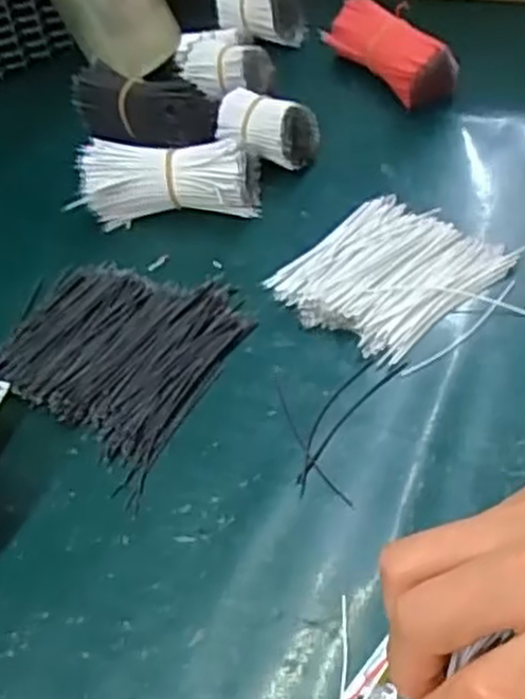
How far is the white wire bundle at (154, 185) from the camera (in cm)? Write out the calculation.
Endpoints: (78, 187), (260, 188)
Real span ≈ 9.9 cm
Span in the image = √((260 - 78)² + (188 - 187)²) = 182 px
Focal length ≈ 780 px
Distance from the camera = focal length · real span / span in the image = 780 · 9.9 / 182 = 42.4 cm
